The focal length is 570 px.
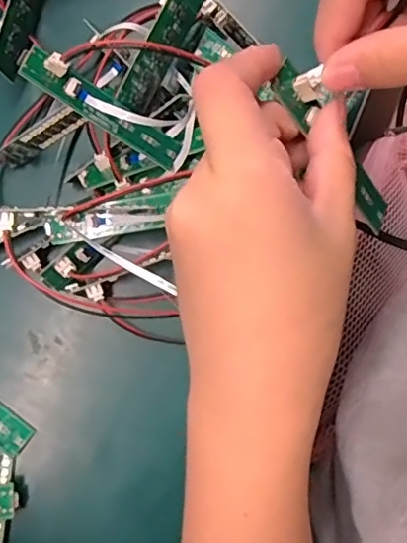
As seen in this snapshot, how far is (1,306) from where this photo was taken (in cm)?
32.9

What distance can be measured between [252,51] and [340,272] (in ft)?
0.253

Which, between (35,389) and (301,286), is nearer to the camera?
(301,286)

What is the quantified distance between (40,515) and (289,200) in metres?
0.244

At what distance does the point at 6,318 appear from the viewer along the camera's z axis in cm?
32.8

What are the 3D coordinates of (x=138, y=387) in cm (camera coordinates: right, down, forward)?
(-3.6, 6.4, 32.9)

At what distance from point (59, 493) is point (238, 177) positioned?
0.770ft

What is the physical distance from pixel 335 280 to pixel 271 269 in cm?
2.3

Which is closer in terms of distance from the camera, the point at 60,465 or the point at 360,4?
the point at 360,4

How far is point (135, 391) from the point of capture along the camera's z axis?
1.079 ft

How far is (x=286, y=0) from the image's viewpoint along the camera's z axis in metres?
0.327

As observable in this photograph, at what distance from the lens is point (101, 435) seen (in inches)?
12.94

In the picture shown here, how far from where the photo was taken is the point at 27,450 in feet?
1.063

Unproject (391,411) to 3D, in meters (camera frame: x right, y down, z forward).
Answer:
(0.099, 0.073, 0.303)

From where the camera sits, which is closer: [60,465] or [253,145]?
[253,145]

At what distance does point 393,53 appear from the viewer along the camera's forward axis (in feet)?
0.580

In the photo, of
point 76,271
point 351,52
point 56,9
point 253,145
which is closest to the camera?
point 253,145

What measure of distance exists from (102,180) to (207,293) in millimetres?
141

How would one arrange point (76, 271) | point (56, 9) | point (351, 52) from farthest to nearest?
1. point (56, 9)
2. point (76, 271)
3. point (351, 52)

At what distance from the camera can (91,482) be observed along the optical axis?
0.329m

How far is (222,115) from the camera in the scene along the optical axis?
6.56 inches

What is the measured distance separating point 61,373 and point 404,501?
18.9 centimetres

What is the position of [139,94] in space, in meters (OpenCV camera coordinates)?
(-0.032, -0.088, 0.281)
